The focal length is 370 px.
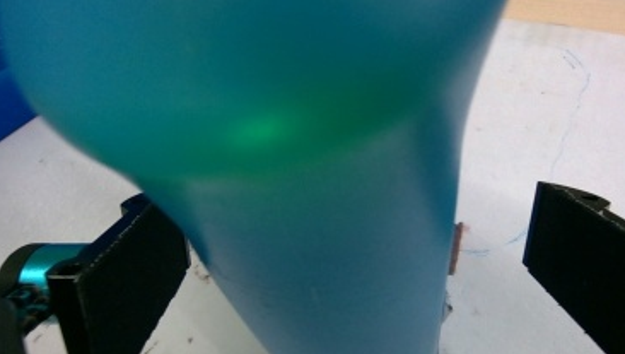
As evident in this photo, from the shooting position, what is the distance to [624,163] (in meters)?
0.190

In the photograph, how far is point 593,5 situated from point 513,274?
0.898ft

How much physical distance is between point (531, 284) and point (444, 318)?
0.042 metres

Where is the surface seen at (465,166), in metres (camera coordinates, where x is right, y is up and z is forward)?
(0.086, 0.006, 0.207)

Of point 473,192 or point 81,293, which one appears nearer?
point 81,293

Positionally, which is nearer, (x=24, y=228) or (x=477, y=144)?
(x=477, y=144)

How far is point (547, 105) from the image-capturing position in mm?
224

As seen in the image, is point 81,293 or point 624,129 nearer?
point 81,293

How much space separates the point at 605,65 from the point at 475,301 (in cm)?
18.8

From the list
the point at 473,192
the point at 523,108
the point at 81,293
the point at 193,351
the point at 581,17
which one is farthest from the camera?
the point at 581,17

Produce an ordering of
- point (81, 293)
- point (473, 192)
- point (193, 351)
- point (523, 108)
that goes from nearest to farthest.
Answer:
point (81, 293) → point (193, 351) → point (473, 192) → point (523, 108)

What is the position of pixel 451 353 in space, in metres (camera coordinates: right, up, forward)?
(0.057, -0.072, 0.151)

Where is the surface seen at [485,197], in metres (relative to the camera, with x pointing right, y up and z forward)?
(0.091, -0.011, 0.193)

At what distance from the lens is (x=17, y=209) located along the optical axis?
0.258 m

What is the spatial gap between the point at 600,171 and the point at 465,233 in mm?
80

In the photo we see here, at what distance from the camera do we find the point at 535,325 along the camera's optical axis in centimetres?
15.1

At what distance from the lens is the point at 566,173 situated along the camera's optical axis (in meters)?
0.193

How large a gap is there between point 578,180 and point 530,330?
3.42 inches

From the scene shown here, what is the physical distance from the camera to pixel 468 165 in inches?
8.19

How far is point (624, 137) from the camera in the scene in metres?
0.200

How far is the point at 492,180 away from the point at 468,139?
0.032 m

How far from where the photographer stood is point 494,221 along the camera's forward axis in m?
0.184

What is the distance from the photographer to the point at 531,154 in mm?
204
